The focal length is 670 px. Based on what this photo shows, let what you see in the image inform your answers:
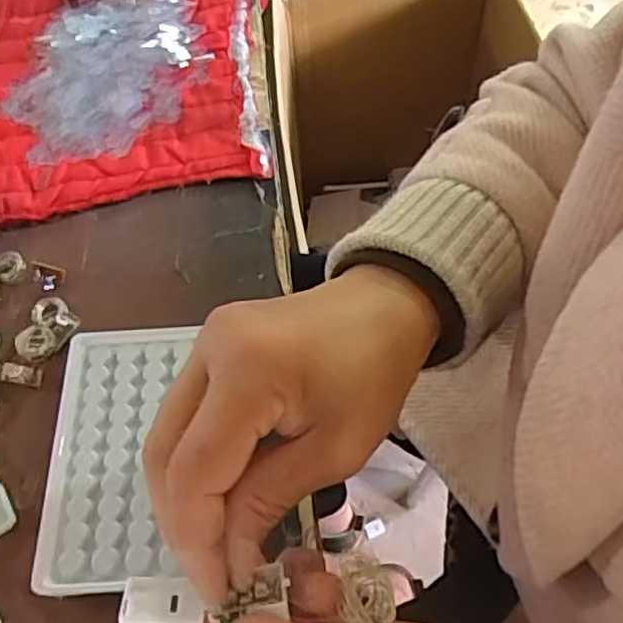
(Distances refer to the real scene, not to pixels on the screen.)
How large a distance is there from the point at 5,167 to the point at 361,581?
376 millimetres

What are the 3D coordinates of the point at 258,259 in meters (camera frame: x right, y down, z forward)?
(-0.034, -0.034, 0.423)

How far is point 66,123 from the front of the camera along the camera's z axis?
0.472 m

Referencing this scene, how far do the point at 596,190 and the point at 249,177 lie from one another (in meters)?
0.260

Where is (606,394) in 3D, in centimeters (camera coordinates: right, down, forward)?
(9.2, 2.5, 22.0)

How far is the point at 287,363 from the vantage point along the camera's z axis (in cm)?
22.0

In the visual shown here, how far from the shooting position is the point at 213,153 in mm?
455

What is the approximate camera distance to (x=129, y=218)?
0.444 m

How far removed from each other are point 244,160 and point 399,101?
2.325 feet

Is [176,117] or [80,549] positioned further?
[176,117]

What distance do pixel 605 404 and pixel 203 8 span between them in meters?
0.454

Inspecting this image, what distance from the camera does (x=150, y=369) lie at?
371 mm

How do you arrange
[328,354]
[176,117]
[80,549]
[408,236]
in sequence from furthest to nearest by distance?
[176,117], [80,549], [408,236], [328,354]

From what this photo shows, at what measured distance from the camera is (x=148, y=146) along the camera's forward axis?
46.3cm

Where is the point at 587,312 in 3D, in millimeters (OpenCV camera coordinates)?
(92, -1, 230)

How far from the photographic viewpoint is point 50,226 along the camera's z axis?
0.442 metres

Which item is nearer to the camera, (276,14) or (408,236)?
(408,236)

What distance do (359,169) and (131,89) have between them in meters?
0.748

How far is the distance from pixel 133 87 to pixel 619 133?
0.373 meters

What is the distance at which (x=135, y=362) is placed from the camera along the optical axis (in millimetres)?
373

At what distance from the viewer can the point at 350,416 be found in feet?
0.770

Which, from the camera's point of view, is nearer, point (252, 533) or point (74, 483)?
point (252, 533)

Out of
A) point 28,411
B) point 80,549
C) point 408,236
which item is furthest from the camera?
point 28,411
